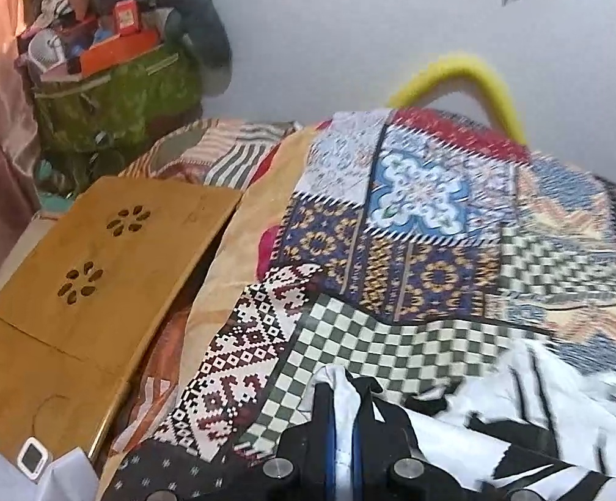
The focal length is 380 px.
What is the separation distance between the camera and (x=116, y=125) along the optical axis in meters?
1.13

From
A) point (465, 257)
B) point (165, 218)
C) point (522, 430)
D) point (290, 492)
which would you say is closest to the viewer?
point (290, 492)

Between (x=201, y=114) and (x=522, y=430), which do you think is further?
(x=201, y=114)

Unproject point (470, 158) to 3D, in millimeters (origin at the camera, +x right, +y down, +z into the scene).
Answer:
(251, -152, 540)

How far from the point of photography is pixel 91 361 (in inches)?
15.22

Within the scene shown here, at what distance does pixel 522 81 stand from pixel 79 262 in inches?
53.08

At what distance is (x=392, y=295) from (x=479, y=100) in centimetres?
105.4

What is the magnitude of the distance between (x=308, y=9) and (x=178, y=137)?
0.71 meters

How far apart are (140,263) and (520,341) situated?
48.2 centimetres

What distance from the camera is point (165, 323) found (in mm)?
446

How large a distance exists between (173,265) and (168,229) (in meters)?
0.08

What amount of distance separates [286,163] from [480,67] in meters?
0.93

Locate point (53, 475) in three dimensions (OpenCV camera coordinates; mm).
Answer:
(-262, 207, 258)

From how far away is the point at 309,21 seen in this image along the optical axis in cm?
116.0

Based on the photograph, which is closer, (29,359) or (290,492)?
(290,492)

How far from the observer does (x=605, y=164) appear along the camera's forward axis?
1.09 metres

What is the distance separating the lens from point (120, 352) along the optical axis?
1.301 ft

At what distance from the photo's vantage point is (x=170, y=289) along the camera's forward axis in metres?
0.47

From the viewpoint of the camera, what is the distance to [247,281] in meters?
0.42

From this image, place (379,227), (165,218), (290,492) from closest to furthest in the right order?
1. (290,492)
2. (379,227)
3. (165,218)

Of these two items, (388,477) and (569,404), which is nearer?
(388,477)

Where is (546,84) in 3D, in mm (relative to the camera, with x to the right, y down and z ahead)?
(792, -607, 1016)

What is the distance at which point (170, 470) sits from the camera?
23.7 centimetres
